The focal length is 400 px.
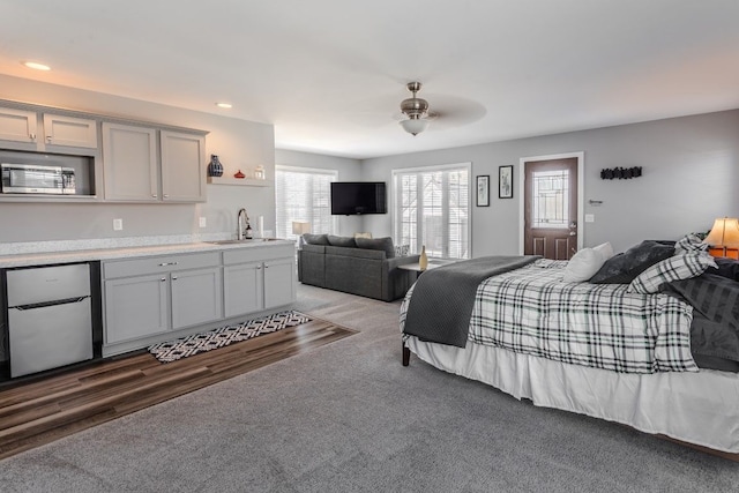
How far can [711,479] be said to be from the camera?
1.85 m

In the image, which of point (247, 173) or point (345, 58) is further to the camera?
point (247, 173)

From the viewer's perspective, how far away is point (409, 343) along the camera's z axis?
10.5 ft

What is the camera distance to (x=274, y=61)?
3.11 m

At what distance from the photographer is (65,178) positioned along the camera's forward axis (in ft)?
11.7

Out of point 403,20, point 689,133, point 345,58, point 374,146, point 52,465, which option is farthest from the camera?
point 374,146

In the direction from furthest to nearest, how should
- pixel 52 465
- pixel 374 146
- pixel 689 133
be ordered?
pixel 374 146 → pixel 689 133 → pixel 52 465

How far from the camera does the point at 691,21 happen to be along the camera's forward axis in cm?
248

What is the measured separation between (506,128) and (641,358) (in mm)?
4204

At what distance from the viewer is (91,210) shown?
3.84 meters

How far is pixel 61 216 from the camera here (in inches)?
144

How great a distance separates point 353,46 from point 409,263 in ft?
10.9

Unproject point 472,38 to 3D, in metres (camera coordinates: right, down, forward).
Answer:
(0.70, -1.42, 2.71)

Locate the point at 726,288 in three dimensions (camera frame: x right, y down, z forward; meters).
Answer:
(1.79, 0.21, 2.00)

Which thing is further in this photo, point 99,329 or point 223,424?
point 99,329

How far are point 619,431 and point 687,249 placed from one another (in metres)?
1.12

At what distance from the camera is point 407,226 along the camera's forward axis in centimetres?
820

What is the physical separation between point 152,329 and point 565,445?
345 cm

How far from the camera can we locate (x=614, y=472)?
75.2 inches

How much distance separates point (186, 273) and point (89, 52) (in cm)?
197

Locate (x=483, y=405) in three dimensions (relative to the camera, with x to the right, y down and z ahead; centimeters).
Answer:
(74, 103, 257)

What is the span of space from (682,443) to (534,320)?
3.07 ft

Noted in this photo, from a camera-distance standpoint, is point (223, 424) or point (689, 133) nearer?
point (223, 424)
